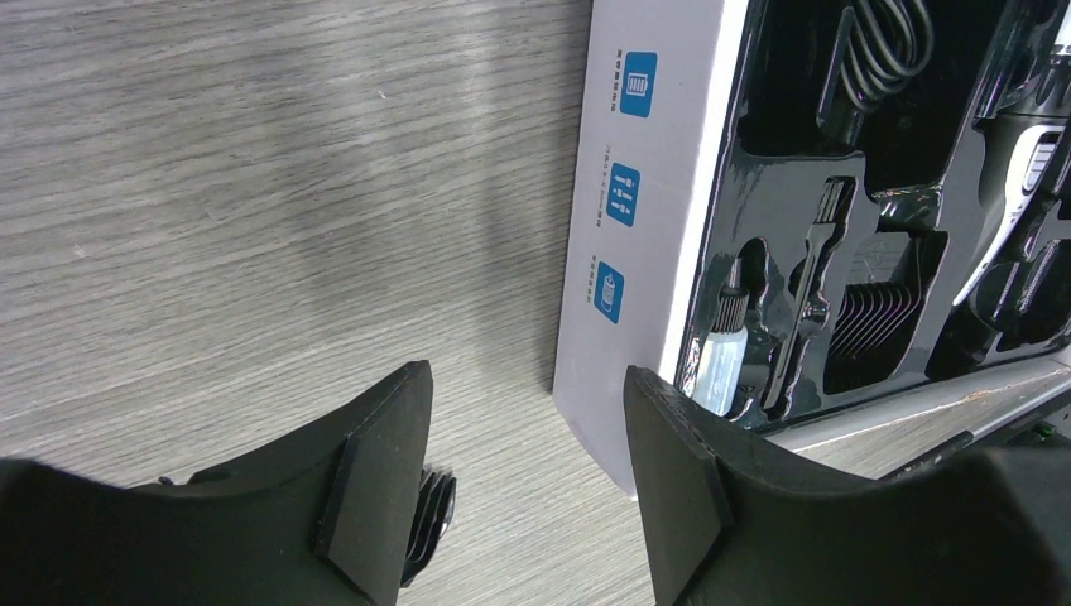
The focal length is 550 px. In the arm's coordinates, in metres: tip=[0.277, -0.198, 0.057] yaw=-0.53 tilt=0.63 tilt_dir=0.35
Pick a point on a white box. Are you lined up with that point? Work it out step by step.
White box: pixel (638, 253)
Spot straight below the gripper: (471, 311)
Gap right in the picture ≈ 0.037 m
Gap up in the picture ≈ 0.028 m
Picture right, in the arm's axes = (cos(yaw), sin(yaw)) = (cos(-0.53), sin(-0.53)) = (0.863, -0.506)
Picture up, in the arm's axes = (-sin(yaw), cos(yaw)) = (0.506, 0.863)
Move = gap right * picture right + gap up * picture up = 0.037 * (0.863, -0.506) + 0.028 * (0.506, 0.863) = (0.046, 0.005) m
Goal = tip + move = (0.277, -0.198) + (0.046, 0.005) = (0.323, -0.193) m
Distance to move = sqrt(0.046^2 + 0.005^2) = 0.046 m
Lined up (within 0.02 m)? 0.046 >= 0.02, so no
